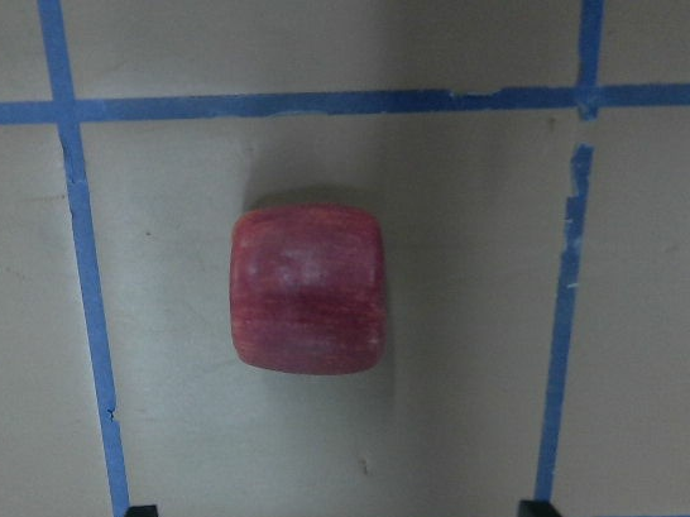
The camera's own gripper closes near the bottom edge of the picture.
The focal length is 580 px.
Input: How much lateral travel brings the tool tip in line with the red apple at column 306, row 264 in inches?
Output: left by 0.2 inches
Input: Teleop check — nudging the hand 6.7 inches forward, would it still be short of the red apple at column 306, row 264?
[1] No
[2] Yes
Output: [1] No
